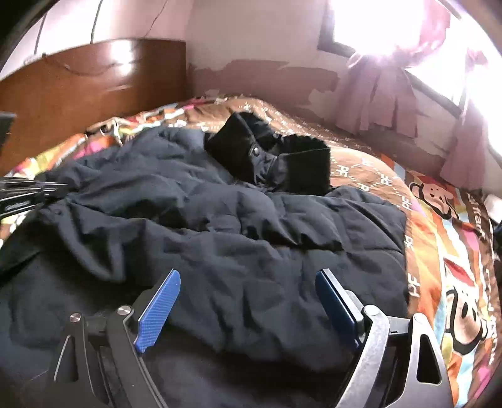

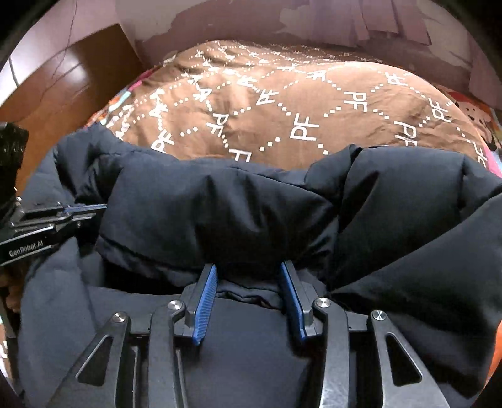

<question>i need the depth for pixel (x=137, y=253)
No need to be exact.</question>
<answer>11 cm</answer>
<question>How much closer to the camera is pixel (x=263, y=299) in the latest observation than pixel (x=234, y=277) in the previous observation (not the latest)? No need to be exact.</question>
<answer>4 cm</answer>
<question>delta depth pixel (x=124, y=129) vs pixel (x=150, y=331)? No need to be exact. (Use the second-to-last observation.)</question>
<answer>46 cm</answer>
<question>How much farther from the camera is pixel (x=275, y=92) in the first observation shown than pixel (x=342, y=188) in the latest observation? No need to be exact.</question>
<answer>81 cm</answer>
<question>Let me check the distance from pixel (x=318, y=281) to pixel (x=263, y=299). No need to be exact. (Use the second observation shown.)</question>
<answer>3 cm</answer>
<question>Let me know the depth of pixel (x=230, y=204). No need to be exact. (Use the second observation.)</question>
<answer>10 cm</answer>
